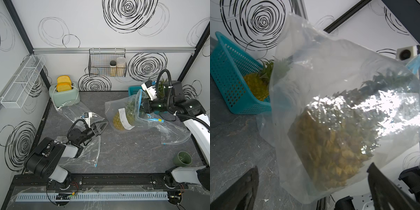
How far must the jaws travel forward to reach the level of the teal basket seen at 230,78?
a) 29 centimetres b) 50 centimetres
Answer: a
The teal basket seen at 230,78 left of the gripper?
a) Yes b) No
Answer: a
